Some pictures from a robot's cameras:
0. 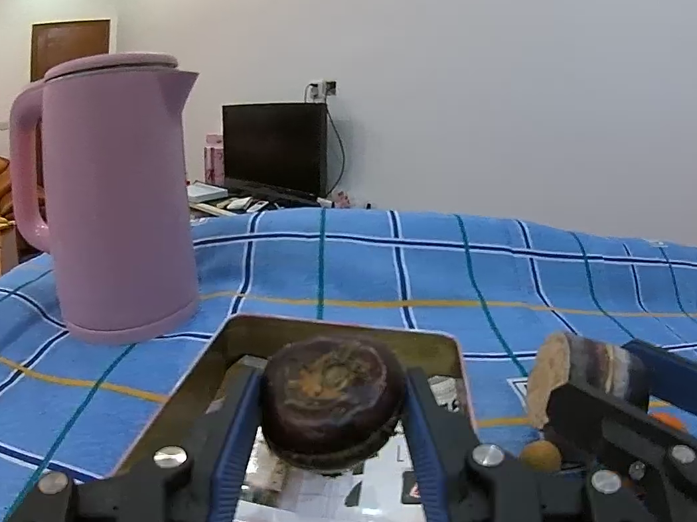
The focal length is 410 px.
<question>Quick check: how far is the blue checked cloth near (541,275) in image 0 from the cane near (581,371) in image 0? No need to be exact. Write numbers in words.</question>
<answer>thirty-four centimetres</answer>
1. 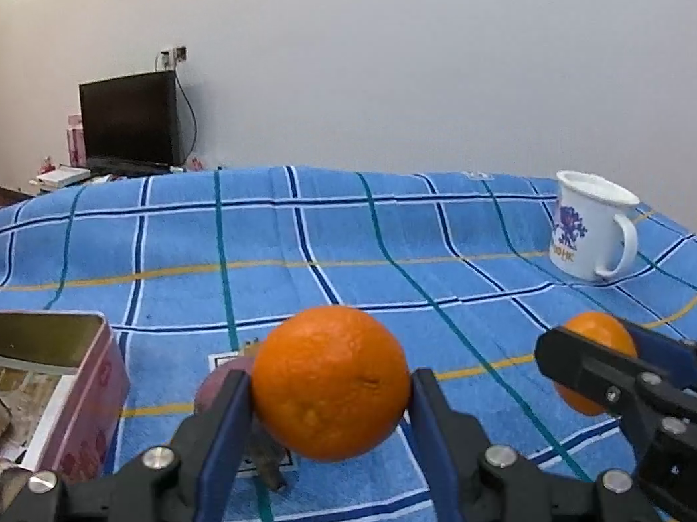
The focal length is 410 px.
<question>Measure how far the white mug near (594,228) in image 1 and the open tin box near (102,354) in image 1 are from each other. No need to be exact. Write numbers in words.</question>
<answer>forty-three centimetres</answer>
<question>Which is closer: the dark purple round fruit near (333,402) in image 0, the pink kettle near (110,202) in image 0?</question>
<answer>the dark purple round fruit</answer>
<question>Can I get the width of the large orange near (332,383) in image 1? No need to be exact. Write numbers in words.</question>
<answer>four centimetres</answer>
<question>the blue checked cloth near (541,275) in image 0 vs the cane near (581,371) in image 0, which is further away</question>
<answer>the blue checked cloth</answer>
